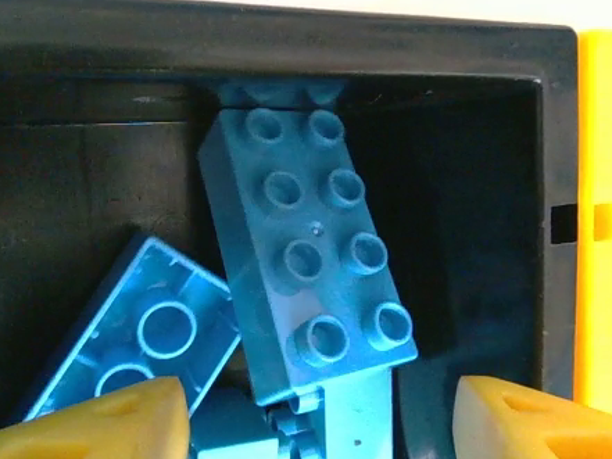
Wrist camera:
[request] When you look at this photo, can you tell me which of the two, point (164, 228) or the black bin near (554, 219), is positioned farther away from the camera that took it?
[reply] point (164, 228)
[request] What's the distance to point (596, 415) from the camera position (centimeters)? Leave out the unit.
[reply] 7.5
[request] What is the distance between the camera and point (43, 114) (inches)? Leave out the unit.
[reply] 4.4
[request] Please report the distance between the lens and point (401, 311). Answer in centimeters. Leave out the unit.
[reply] 11.5
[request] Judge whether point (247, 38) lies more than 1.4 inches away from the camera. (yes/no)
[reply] yes
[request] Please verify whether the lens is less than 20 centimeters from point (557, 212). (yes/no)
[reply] yes
